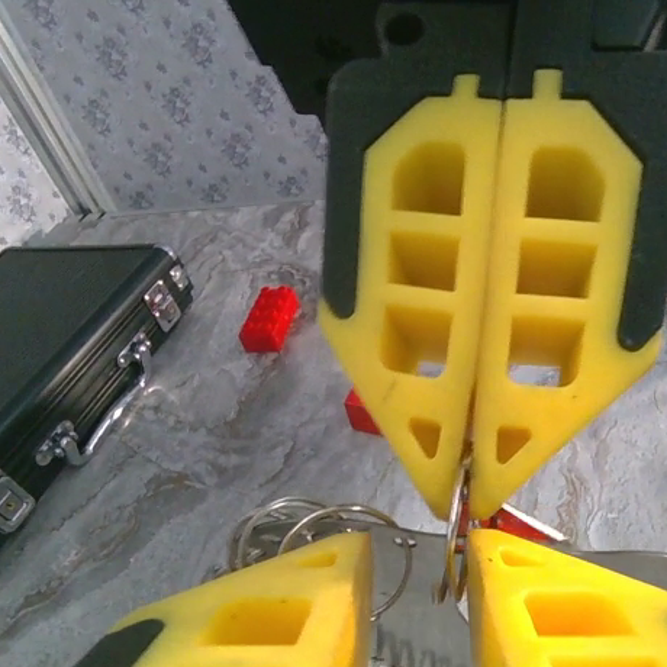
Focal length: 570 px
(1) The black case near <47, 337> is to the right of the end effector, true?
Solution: No.
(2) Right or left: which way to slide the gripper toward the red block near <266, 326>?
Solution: Left.
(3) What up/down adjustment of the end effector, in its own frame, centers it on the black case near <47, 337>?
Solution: Down 104 millimetres.
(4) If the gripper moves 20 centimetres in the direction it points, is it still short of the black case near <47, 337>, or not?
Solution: Yes.
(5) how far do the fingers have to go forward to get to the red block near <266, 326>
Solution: 364 millimetres.
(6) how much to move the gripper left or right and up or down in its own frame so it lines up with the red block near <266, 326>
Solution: Left 123 millimetres; down 115 millimetres.
